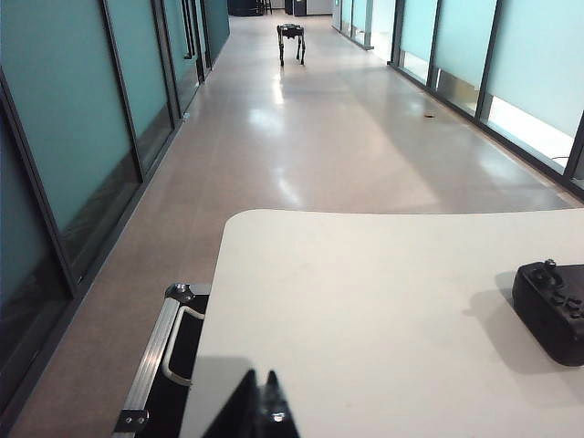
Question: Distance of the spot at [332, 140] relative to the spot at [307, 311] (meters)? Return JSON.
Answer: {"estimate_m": 2.69}

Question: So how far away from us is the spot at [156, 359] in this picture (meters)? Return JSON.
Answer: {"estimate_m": 0.38}

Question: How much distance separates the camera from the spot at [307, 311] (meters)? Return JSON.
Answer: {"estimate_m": 0.43}

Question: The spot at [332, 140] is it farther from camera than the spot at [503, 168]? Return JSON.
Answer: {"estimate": true}

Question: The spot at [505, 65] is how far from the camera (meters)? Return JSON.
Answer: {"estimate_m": 2.82}

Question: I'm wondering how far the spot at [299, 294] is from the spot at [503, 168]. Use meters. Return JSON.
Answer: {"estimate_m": 2.47}

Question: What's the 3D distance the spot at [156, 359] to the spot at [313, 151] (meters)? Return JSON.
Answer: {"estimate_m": 2.54}

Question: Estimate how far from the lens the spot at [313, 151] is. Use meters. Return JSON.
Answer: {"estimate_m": 2.84}

